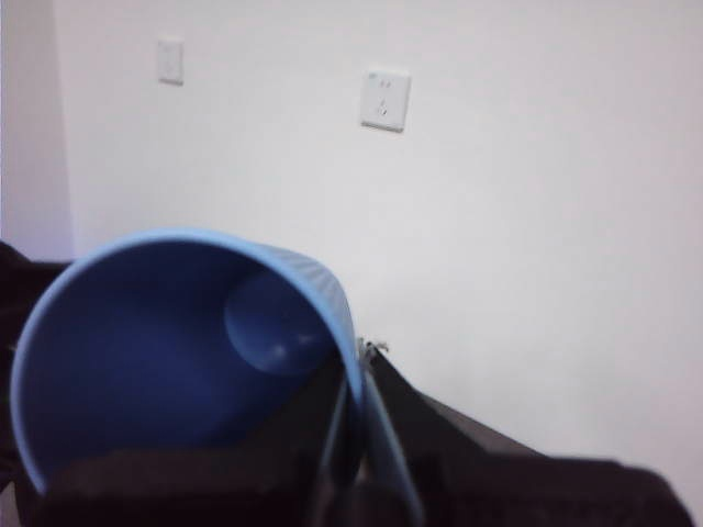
[INFO] the spot at [411, 153] range from camera: 81.1 cm
[INFO] the spot at [266, 90] range from camera: 91.4 cm
[INFO] the spot at [88, 294] range from camera: 13.1 cm
[INFO] the spot at [287, 209] range from camera: 98.0 cm
[INFO] the spot at [42, 120] range from camera: 115.9 cm
[INFO] the spot at [359, 186] range from camera: 88.0 cm
